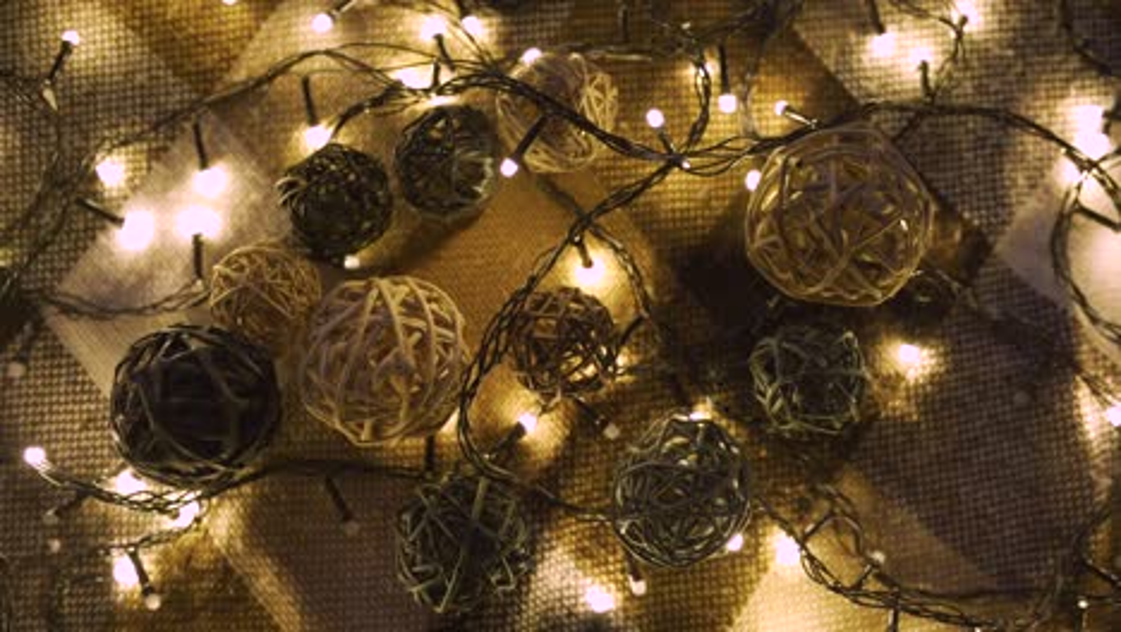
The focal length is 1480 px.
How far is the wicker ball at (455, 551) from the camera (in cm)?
62.2
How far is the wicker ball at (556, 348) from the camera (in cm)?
63.9
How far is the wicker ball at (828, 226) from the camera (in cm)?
59.6
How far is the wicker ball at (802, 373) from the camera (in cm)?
63.6
